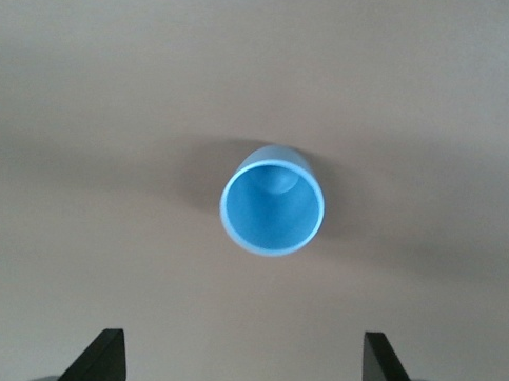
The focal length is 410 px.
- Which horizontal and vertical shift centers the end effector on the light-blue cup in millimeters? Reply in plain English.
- You point straight at the light-blue cup after moving 12 mm right and 19 mm up.
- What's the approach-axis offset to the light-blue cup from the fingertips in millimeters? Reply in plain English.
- Along where the gripper points, the separation between its tips and the light-blue cup is 241 mm.
